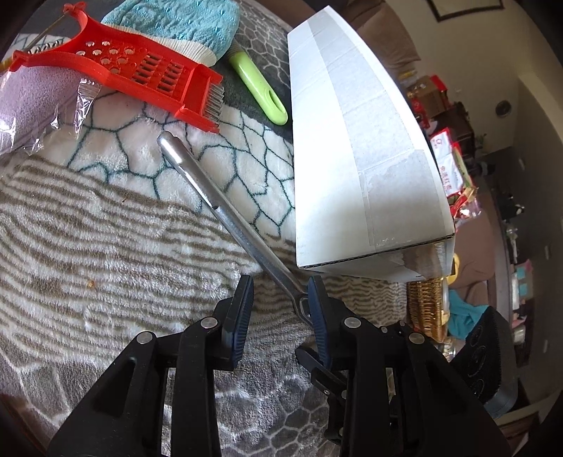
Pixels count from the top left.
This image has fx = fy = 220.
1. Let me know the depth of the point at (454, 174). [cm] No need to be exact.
approx. 39 cm
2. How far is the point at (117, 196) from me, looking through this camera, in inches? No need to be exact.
approx. 3 in
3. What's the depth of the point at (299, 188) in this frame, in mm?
approx. 159 mm
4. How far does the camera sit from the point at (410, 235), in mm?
approx. 93 mm
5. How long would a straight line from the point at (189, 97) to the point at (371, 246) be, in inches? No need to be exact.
approx. 5 in
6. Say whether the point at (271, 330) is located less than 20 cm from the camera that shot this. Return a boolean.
true
